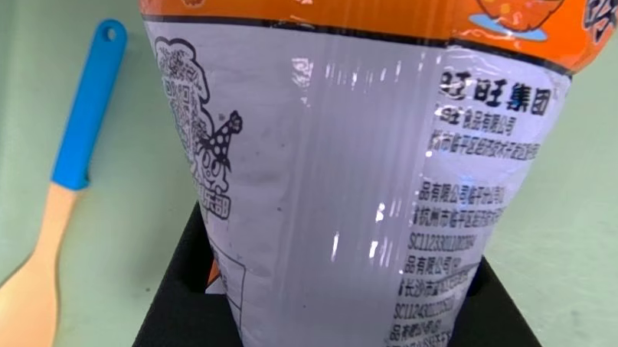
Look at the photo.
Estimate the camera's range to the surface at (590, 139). 0.205 m.
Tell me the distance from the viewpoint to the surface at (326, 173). 0.062 m.
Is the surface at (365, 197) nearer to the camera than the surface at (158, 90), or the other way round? The surface at (365, 197).
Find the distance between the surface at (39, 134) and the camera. 0.226 m.
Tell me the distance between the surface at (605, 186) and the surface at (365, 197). 0.180 m.
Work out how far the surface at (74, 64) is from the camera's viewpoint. 0.222 m.
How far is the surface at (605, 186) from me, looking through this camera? 0.206 m.
